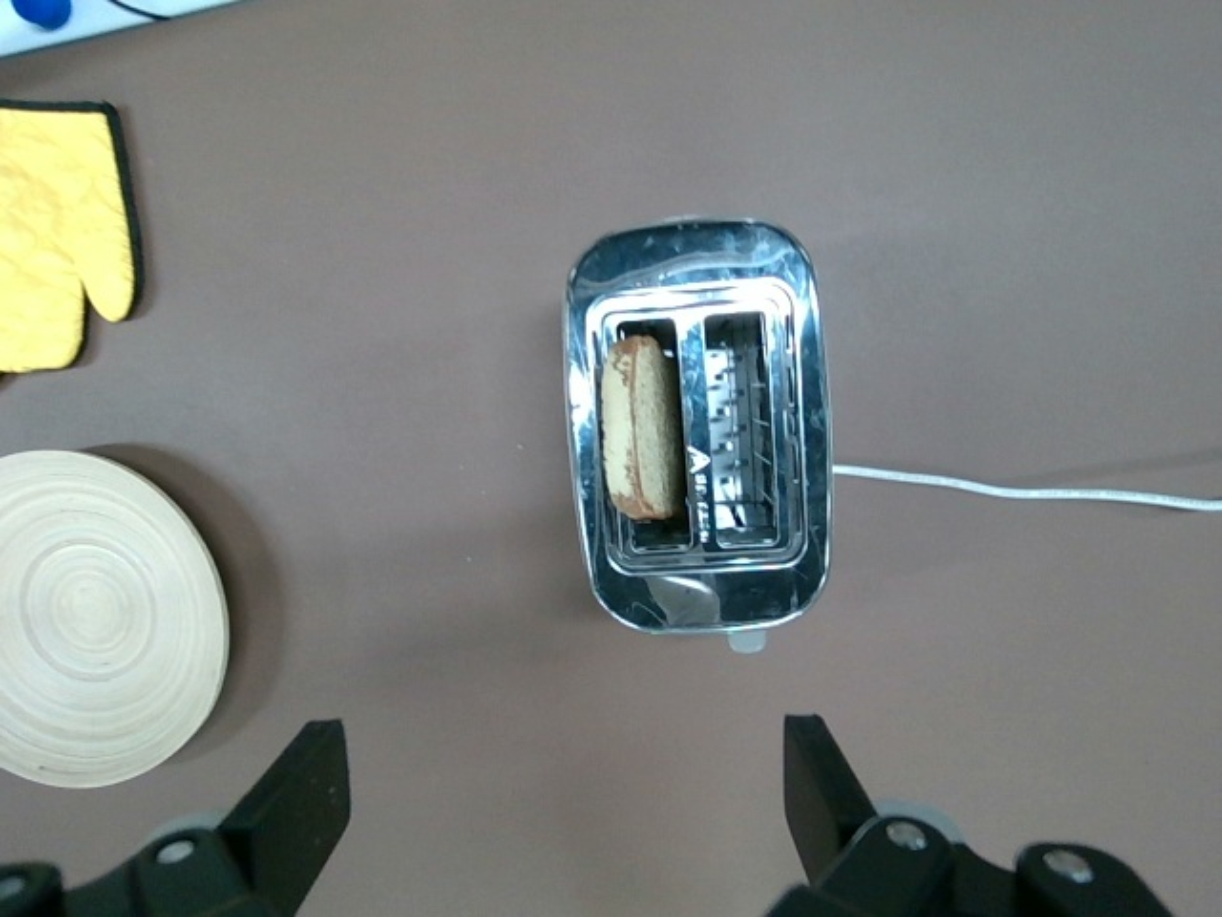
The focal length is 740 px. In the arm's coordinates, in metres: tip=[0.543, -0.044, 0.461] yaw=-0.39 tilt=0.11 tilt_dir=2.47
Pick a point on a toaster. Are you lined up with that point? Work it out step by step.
Toaster: pixel (718, 291)
Where the gripper would land: (645, 518)
Offset right in the image ≈ 0.045 m
Offset up in the image ≈ 0.135 m
Image right, in the arm's axes = (cos(yaw), sin(yaw)) = (cos(-0.39), sin(-0.39)) = (0.925, -0.380)
Image up, in the arm's axes = (-sin(yaw), cos(yaw)) = (0.380, 0.925)
Move = offset right * image right + offset up * image up = 0.045 * (0.925, -0.380) + 0.135 * (0.380, 0.925) = (0.093, 0.108) m
New position = tip + move = (0.543, -0.044) + (0.093, 0.108) = (0.636, 0.064) m
Length of the move = sqrt(0.093^2 + 0.108^2) = 0.143 m
Lined up (within 0.02 m)? 0.143 >= 0.02, so no
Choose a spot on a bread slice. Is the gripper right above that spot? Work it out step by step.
Bread slice: pixel (642, 421)
Where the gripper would land: (645, 518)
Offset right in the image ≈ 0.001 m
Offset up in the image ≈ 0.061 m
Image right, in the arm's axes = (cos(yaw), sin(yaw)) = (cos(-0.39), sin(-0.39)) = (0.925, -0.380)
Image up, in the arm's axes = (-sin(yaw), cos(yaw)) = (0.380, 0.925)
Move = offset right * image right + offset up * image up = 0.001 * (0.925, -0.380) + 0.061 * (0.380, 0.925) = (0.024, 0.056) m
New position = tip + move = (0.543, -0.044) + (0.024, 0.056) = (0.567, 0.012) m
Length of the move = sqrt(0.024^2 + 0.056^2) = 0.061 m
Lined up (within 0.02 m)? 0.061 >= 0.02, so no
